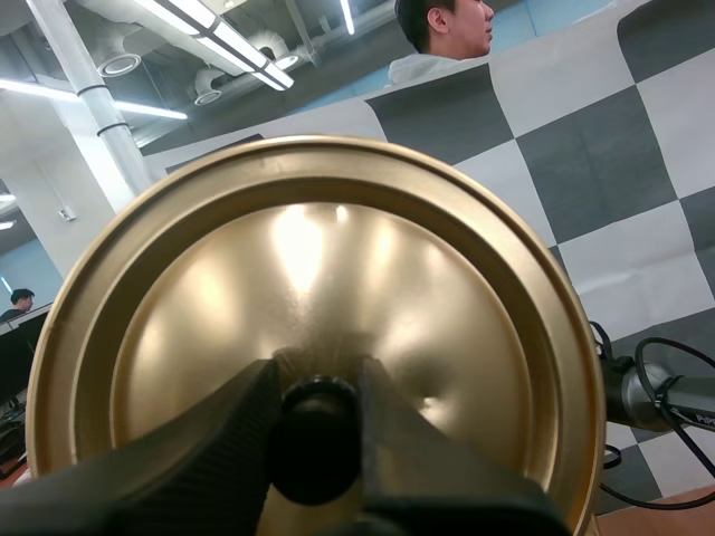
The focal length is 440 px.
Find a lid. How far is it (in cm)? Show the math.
Location: (314, 251)
Edge pixels: (61, 291), (593, 350)
Apparent size = √((593 − 61)² + (350 − 291)²) = 535 px
True size ≈ 16.8 cm
Distance = focal length × true size / apparent size = 440 × 16.8 / 535 = 13.8 cm
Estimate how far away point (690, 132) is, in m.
0.54
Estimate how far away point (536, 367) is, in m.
0.14
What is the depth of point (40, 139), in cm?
422.6
